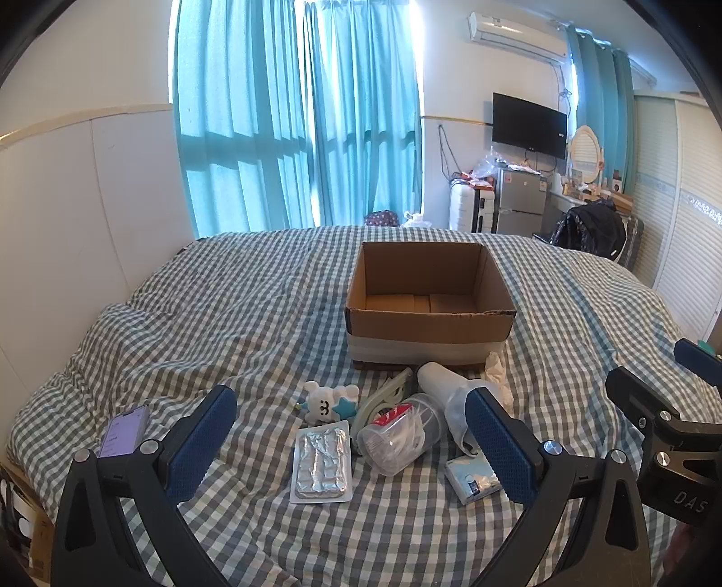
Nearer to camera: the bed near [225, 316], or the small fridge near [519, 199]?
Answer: the bed
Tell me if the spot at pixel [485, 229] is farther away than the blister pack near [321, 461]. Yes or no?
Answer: yes
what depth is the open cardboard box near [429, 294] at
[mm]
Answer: approx. 511 mm
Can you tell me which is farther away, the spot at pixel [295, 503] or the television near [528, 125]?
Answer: the television near [528, 125]
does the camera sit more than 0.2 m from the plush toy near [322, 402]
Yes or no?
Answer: yes
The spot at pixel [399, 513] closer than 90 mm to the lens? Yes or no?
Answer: no
